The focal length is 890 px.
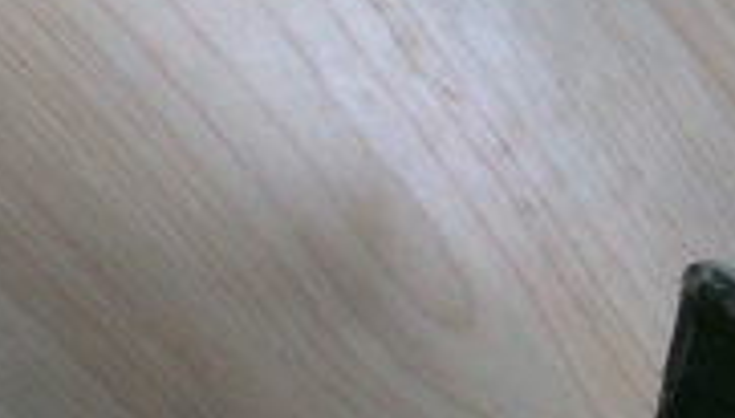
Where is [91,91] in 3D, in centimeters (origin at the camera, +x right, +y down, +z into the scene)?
(-3.5, -1.5, 11.0)

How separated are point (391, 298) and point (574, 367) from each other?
3.2 centimetres

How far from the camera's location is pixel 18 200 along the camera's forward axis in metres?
0.11

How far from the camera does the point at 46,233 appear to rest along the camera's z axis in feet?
0.36

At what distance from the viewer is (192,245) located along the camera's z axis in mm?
118

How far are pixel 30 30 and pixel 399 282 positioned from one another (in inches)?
2.42

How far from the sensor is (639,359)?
0.15m

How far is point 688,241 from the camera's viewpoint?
14.4 centimetres

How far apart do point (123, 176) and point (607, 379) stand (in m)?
0.08

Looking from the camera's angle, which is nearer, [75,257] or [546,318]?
[75,257]

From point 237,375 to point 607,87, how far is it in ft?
0.22

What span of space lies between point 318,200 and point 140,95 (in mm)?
28

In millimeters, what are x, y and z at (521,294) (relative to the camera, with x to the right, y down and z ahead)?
(22, 13, 137)

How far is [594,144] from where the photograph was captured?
0.14 metres

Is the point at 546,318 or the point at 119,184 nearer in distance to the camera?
the point at 119,184

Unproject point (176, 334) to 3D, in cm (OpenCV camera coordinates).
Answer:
(-2.6, 1.7, 12.0)

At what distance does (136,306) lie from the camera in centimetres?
11.7

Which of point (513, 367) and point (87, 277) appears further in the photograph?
point (513, 367)

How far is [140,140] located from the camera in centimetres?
11.3

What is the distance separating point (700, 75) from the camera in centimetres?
13.9

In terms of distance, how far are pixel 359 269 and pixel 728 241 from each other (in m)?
0.06
